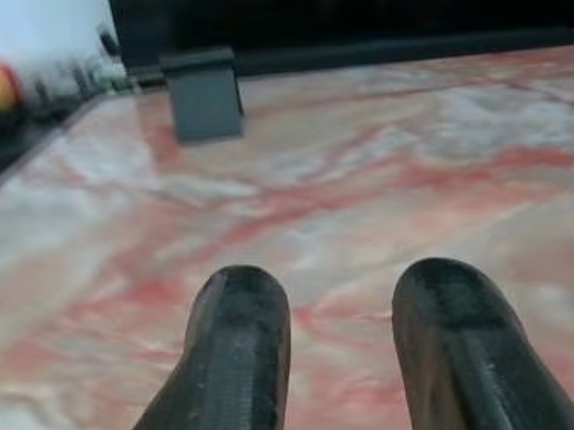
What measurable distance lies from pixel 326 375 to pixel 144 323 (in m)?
0.112

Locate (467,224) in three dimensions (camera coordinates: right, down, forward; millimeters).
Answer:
(112, 6, 385)

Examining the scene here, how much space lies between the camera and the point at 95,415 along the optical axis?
272 millimetres

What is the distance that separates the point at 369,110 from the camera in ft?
2.059

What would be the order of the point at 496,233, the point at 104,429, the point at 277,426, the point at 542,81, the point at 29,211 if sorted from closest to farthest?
1. the point at 277,426
2. the point at 104,429
3. the point at 496,233
4. the point at 29,211
5. the point at 542,81

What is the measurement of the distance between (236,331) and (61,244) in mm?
393

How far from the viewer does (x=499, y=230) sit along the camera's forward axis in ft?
1.222

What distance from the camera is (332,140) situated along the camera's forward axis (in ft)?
1.834

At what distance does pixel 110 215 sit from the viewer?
18.75 inches

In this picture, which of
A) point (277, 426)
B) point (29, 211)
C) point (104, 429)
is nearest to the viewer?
point (277, 426)

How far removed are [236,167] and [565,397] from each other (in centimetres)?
47.4

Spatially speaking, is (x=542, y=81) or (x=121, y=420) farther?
(x=542, y=81)

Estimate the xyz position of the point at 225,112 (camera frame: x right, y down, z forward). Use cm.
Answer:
(-5.8, -9.6, 60.2)

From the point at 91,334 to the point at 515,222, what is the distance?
257 millimetres

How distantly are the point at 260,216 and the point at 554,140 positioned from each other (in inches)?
9.66

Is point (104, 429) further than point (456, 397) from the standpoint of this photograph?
Yes

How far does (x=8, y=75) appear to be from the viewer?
1498 mm

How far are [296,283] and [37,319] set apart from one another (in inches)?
5.88

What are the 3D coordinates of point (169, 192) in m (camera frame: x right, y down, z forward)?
(-0.094, -0.018, 0.502)

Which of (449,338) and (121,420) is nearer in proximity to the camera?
(449,338)

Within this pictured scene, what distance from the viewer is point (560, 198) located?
40.2 cm

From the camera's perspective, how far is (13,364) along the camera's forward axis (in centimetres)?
31.6

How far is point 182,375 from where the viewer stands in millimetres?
70
